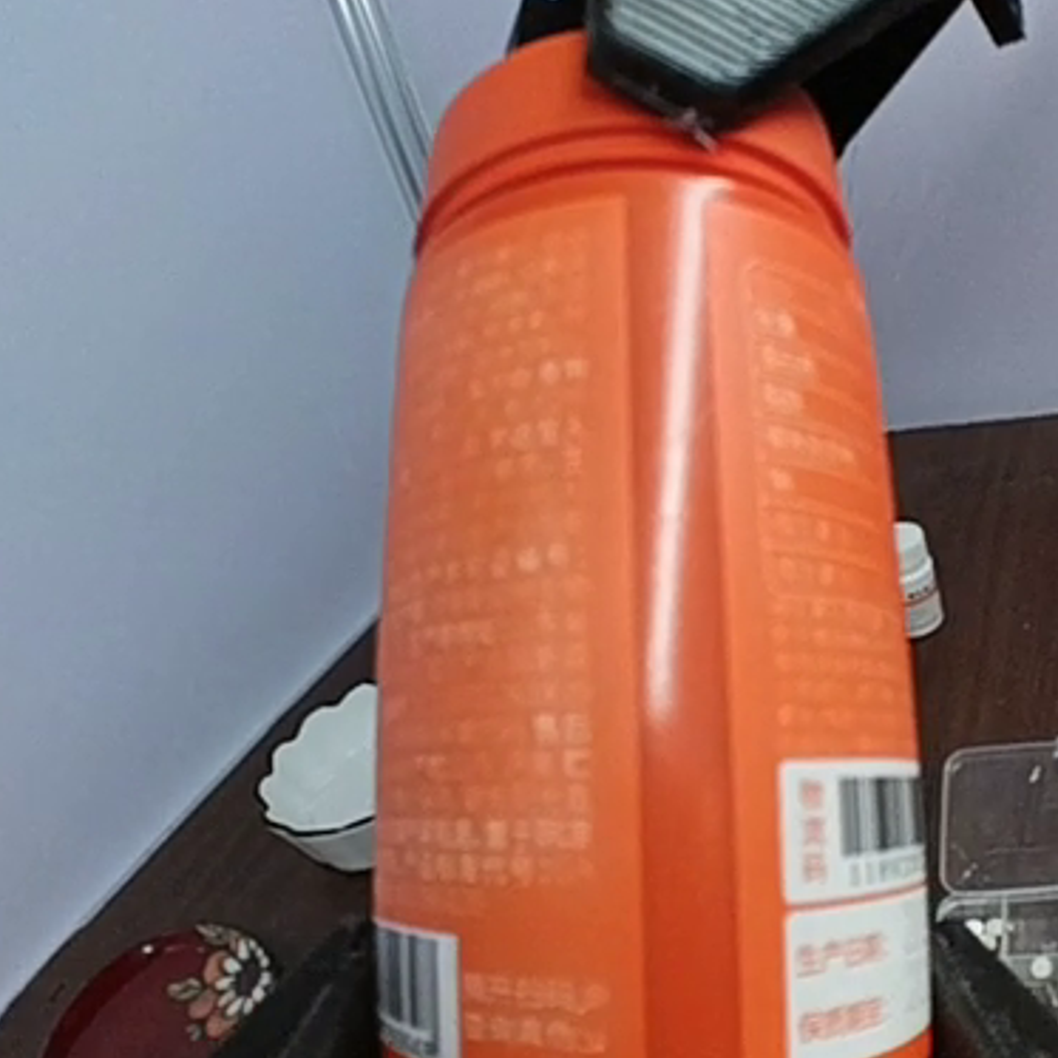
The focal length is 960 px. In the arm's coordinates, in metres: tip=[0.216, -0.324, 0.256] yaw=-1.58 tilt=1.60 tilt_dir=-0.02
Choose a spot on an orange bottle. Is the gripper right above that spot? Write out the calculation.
Orange bottle: pixel (650, 826)
Spot straight below the gripper: (651, 976)
Error right in the picture ≈ 0.012 m
Error up in the picture ≈ -0.014 m, after correcting for the viewing angle (in raw pixels, the point is above the landing spot)
Picture right, in the arm's axes = (cos(yaw), sin(yaw)) = (cos(-1.58), sin(-1.58)) = (-0.009, -1.000)
Picture up, in the arm's axes = (-sin(yaw), cos(yaw)) = (1.000, -0.009)
Move = error right · picture right + error up · picture up = 0.012 · (-0.009, -1.000) + (-0.014) · (1.000, -0.009) = (-0.014, -0.012) m
Goal = tip + move = (0.216, -0.324) + (-0.014, -0.012) = (0.202, -0.336) m
Length of the move = √((-0.014)² + (-0.012)²) = 0.018 m
Lined up (within 0.02 m)? 0.018 < 0.02, so yes
